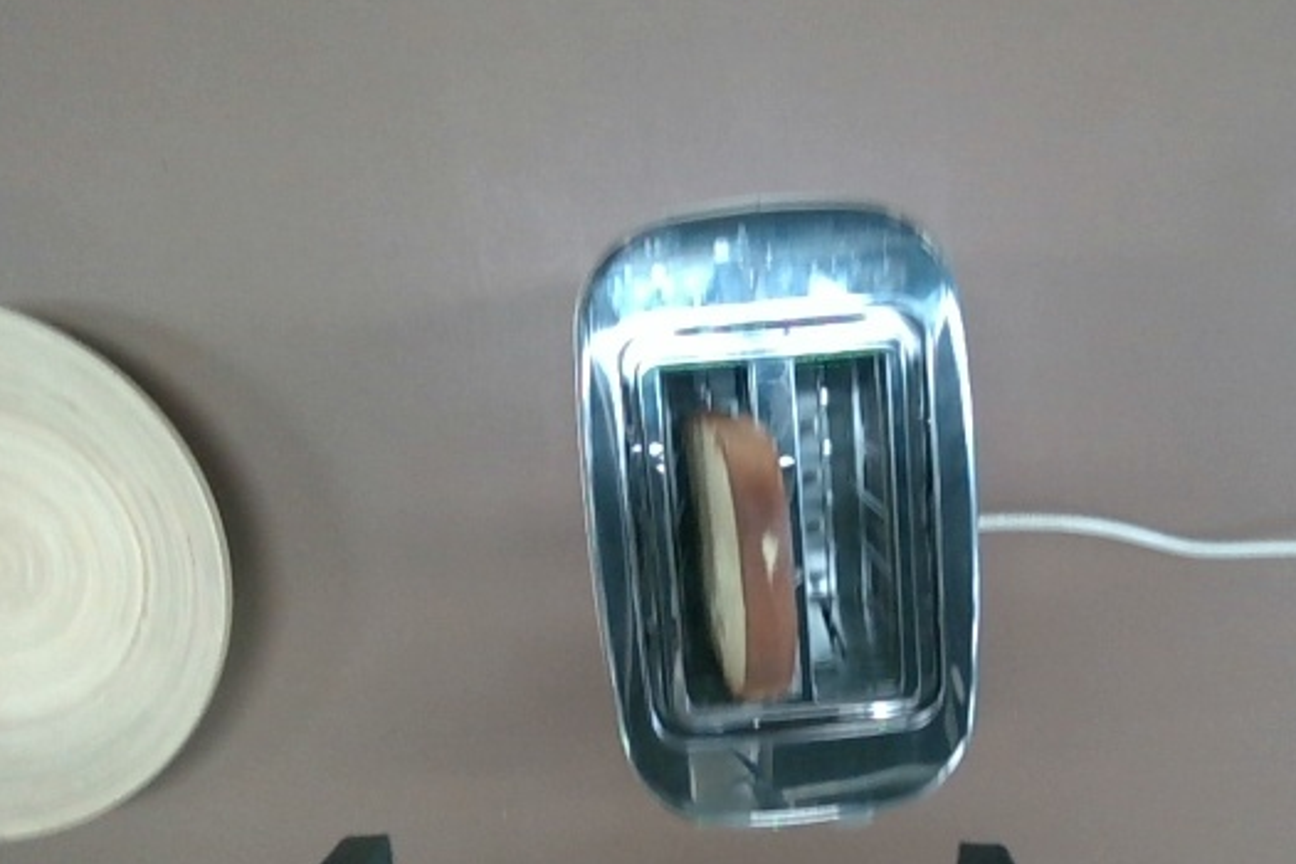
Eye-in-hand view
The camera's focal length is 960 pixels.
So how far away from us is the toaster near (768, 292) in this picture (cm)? 36.1 centimetres from the camera.
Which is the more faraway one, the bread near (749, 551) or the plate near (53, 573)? The plate is further.
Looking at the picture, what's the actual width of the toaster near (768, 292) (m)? Roughly 0.156 metres.
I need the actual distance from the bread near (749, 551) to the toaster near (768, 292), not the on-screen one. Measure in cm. They're about 10.4 centimetres apart.
